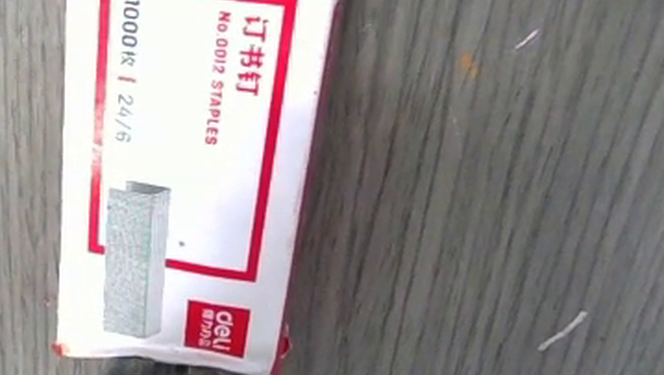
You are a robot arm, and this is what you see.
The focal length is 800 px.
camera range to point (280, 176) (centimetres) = 11.5
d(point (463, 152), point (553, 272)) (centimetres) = 2.5
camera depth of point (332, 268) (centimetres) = 13.7
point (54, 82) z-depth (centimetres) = 12.7
